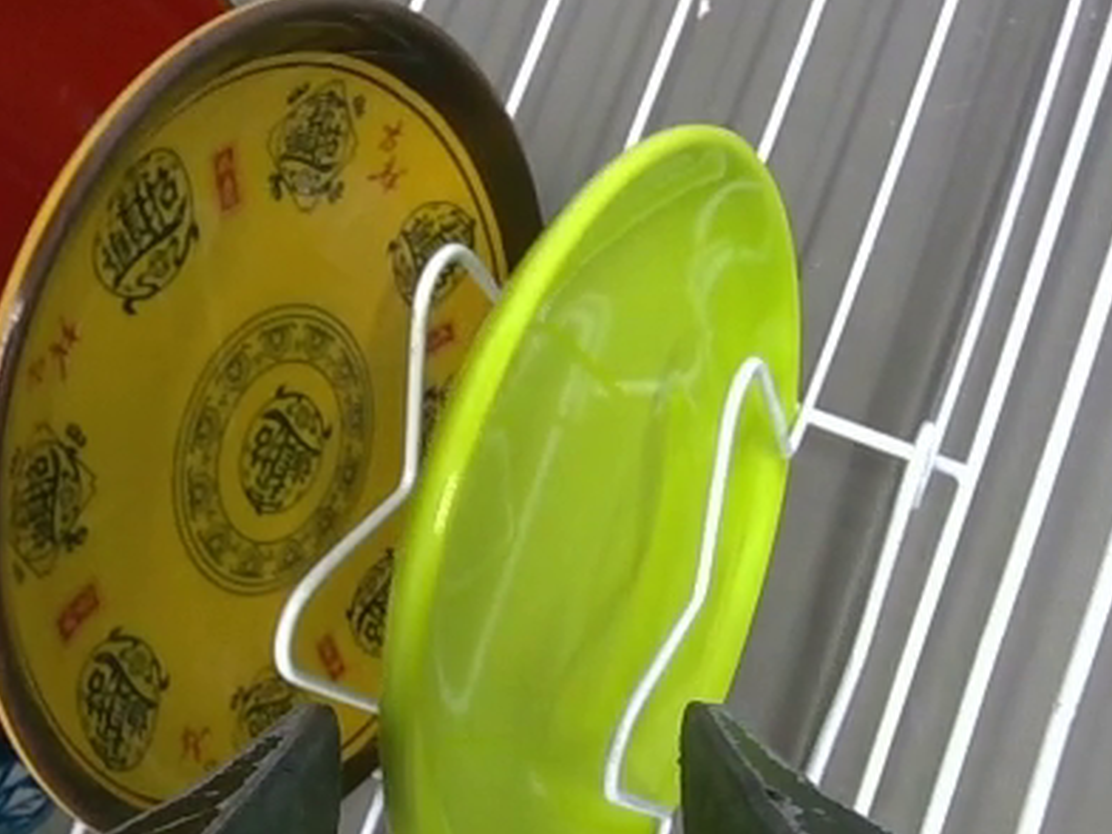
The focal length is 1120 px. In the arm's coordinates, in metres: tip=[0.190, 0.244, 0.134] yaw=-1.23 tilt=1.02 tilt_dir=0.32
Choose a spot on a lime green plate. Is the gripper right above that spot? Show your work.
Lime green plate: at (557, 512)
Spot straight below the gripper: (503, 729)
Gap right in the picture ≈ 0.009 m
Gap up in the picture ≈ 0.033 m
Picture right, in the arm's axes = (cos(yaw), sin(yaw)) = (cos(-1.23), sin(-1.23)) = (0.334, -0.942)
Picture up, in the arm's axes = (-sin(yaw), cos(yaw)) = (0.942, 0.334)
Move = gap right × picture right + gap up × picture up = 0.009 × (0.334, -0.942) + 0.033 × (0.942, 0.334) = (0.034, 0.003) m
Target = tip + move = (0.190, 0.244) + (0.034, 0.003) = (0.224, 0.247) m
Length of the move = √(0.034² + 0.003²) = 0.034 m
Lined up (within 0.02 m)? 0.034 ≥ 0.02, so no
